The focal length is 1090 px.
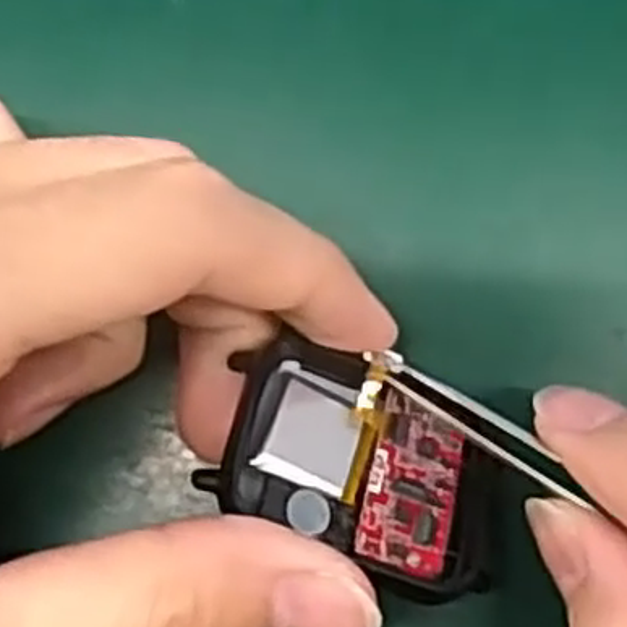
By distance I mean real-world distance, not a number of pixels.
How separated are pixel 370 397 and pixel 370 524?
0.021 m

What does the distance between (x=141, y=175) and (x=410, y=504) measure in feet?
0.230

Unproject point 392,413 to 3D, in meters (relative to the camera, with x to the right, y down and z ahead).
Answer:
(0.013, 0.017, 0.183)

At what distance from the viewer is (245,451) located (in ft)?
0.565

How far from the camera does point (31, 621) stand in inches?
5.78

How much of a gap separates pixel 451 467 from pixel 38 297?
0.079 metres

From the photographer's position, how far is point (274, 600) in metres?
0.157

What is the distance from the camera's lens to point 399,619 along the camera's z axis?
0.192m

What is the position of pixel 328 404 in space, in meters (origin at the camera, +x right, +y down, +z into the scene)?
(0.002, 0.015, 0.182)

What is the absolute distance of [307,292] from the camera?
6.50 inches

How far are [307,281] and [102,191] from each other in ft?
0.119

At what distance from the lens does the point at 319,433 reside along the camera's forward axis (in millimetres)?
179

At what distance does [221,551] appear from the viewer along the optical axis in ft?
0.503

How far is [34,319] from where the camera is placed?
5.36 inches

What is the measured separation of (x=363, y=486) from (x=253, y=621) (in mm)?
31

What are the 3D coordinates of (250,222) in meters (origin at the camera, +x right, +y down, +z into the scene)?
(-0.009, -0.013, 0.156)

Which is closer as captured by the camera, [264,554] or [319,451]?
[264,554]

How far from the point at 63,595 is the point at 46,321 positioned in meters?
0.039

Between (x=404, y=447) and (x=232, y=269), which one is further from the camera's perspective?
(x=404, y=447)

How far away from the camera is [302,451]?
176 millimetres

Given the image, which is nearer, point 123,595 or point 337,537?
point 123,595
